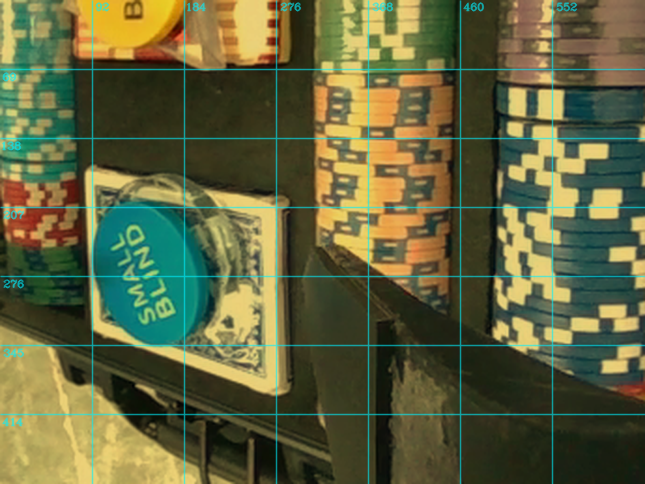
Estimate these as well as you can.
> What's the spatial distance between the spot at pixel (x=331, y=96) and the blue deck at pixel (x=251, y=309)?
Roughly 81 millimeters in a straight line.
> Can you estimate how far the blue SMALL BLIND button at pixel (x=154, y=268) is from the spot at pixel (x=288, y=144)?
roughly 61 millimeters
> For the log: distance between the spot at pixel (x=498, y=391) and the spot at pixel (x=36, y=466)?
My estimate is 441 millimeters.
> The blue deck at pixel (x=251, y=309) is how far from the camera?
The depth is 267 millimeters.
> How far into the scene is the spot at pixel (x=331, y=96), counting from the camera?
Depth: 219 millimeters.
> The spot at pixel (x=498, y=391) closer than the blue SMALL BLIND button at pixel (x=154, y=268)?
Yep
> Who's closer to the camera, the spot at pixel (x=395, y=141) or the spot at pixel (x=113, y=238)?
Pretty sure it's the spot at pixel (x=395, y=141).
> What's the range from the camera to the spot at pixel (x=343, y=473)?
123 millimeters, roughly.
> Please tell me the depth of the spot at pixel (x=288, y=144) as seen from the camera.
Approximately 251 millimeters.
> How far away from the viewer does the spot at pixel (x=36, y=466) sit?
Approximately 465 millimeters.
